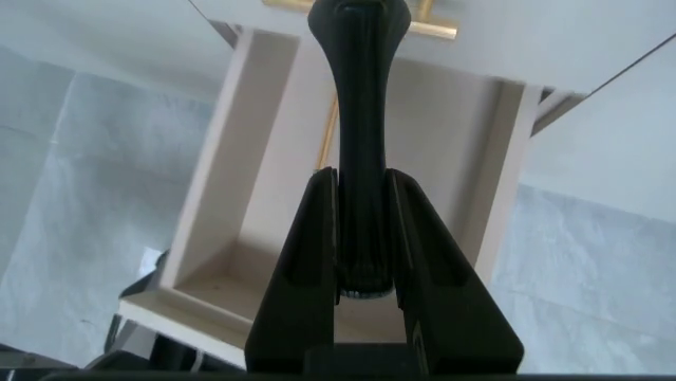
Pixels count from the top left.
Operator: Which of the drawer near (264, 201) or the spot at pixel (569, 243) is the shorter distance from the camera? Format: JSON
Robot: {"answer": "drawer near (264, 201)"}
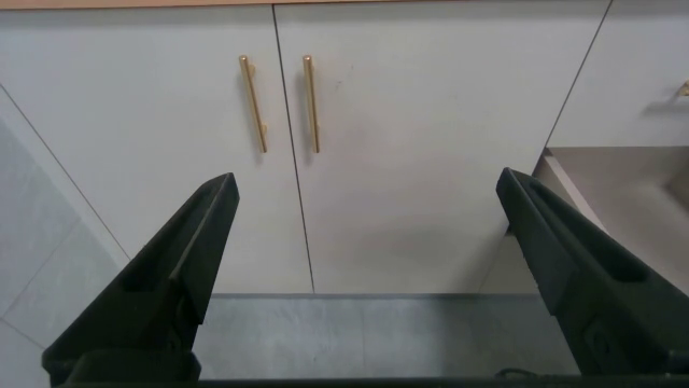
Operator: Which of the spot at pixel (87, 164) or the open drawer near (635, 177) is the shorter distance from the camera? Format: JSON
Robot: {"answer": "spot at pixel (87, 164)"}
